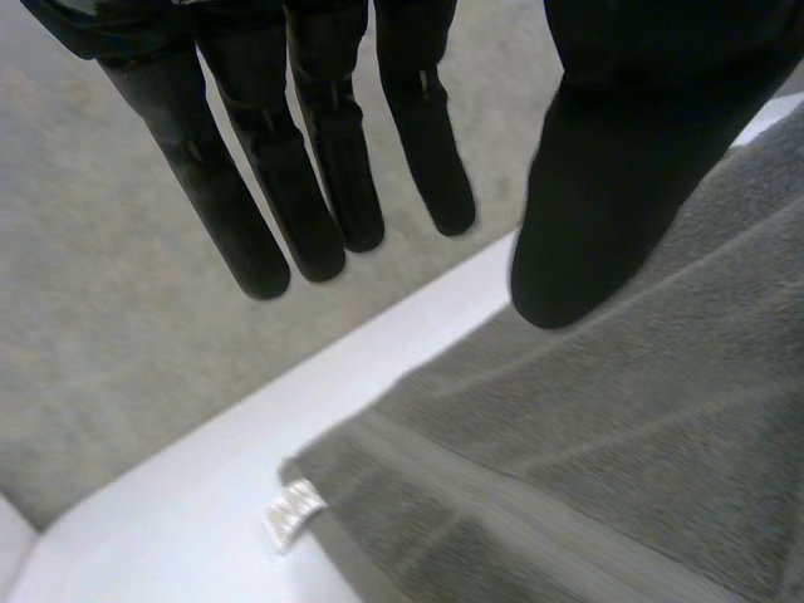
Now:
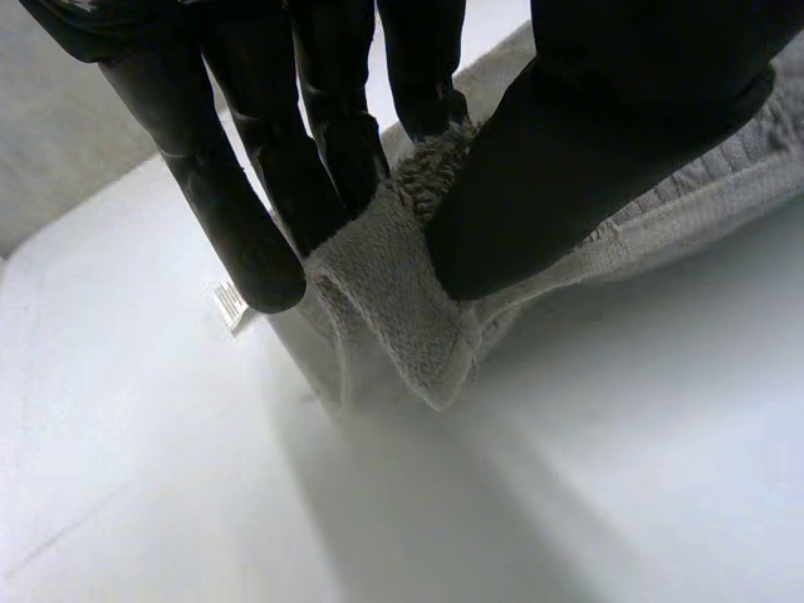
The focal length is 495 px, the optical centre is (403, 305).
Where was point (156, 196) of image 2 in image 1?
[206, 475]
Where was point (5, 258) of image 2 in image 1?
[40, 531]
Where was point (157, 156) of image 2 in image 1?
[218, 419]
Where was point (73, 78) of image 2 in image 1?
[152, 349]
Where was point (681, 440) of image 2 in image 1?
out of view
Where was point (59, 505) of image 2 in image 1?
out of view
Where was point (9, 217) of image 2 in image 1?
[58, 486]
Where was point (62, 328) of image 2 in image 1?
out of view
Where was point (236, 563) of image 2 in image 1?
out of view
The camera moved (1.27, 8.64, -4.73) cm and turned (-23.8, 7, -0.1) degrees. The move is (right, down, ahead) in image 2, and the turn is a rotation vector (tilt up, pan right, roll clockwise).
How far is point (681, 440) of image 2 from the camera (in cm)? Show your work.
Match in image 1: out of view, so can't triangulate
Depth by eye ≈ 19.5 cm
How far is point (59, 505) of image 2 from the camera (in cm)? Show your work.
Match in image 1: out of view, so can't triangulate
Depth by eye ≈ 29.2 cm
